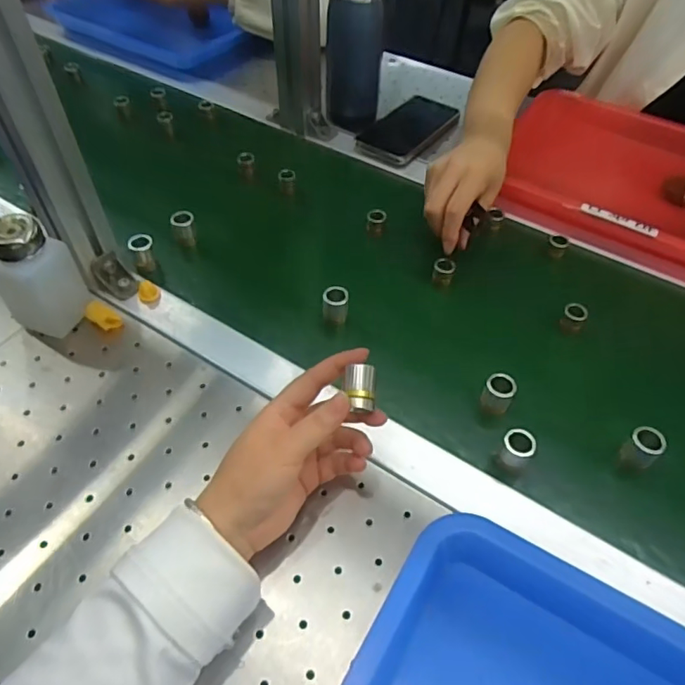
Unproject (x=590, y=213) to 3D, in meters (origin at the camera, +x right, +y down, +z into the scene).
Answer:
(0.254, -0.132, 0.549)

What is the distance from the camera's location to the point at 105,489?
1.283 ft

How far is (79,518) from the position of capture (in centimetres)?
37.7

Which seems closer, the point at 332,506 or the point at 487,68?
the point at 332,506

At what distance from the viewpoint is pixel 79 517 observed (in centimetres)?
37.7

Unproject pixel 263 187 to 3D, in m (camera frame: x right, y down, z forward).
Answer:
(-0.099, -0.194, 0.672)

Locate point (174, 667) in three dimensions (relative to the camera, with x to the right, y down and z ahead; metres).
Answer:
(-0.089, 0.172, 0.284)

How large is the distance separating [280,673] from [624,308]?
0.42 metres

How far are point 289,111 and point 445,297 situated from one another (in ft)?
1.05

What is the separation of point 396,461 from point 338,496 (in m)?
0.05

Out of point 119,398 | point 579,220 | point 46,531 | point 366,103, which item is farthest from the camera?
point 366,103

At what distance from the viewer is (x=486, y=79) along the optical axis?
60.5 cm

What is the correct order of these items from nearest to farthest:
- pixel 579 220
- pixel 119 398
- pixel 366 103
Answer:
pixel 119 398 → pixel 579 220 → pixel 366 103

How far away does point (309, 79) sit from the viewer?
646mm

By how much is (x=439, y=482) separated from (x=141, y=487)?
0.721 feet

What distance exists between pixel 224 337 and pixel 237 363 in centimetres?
3.0

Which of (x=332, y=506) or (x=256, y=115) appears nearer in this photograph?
(x=332, y=506)

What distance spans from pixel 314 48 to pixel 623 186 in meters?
0.40

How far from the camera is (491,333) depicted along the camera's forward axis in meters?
0.54

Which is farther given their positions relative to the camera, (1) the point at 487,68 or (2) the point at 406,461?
(1) the point at 487,68

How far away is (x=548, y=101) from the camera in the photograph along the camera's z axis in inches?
27.40

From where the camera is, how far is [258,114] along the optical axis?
703 mm

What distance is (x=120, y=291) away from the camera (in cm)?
50.2
